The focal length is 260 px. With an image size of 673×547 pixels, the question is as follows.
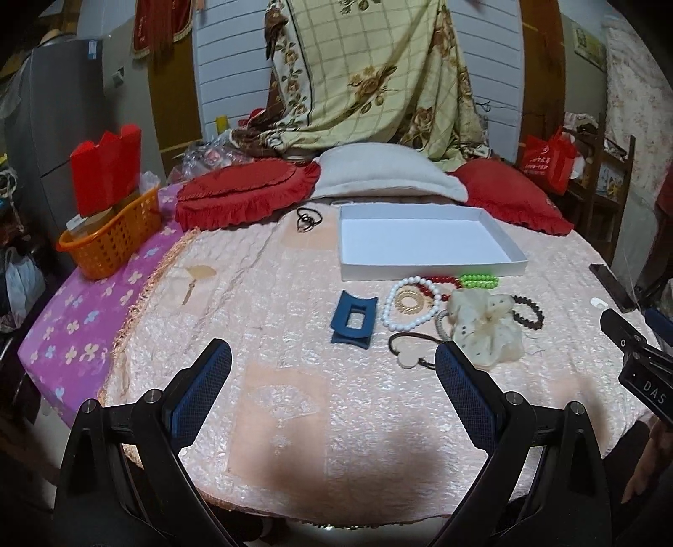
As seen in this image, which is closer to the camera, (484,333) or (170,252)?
(484,333)

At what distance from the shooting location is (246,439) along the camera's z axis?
20.8cm

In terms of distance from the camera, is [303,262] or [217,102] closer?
[303,262]

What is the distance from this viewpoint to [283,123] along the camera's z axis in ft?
3.359

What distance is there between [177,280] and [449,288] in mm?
467

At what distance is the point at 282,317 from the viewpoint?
1.115 ft

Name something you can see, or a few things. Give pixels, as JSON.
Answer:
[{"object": "black hair tie", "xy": [308, 219]}, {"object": "brown cord hair tie", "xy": [410, 349]}]

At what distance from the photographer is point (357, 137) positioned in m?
0.923

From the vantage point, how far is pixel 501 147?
110.5 centimetres

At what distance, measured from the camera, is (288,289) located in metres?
0.385

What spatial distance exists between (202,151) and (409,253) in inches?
39.39

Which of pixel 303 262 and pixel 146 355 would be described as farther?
pixel 303 262

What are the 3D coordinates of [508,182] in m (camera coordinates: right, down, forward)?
(0.495, -0.261, 0.571)

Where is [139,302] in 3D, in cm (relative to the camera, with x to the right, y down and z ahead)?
(-34.5, 4.8, 36.7)

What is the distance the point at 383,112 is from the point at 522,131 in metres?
0.889

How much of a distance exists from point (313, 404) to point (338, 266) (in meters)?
0.237

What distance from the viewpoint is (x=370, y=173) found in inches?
23.29

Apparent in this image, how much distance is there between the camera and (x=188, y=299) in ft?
1.222
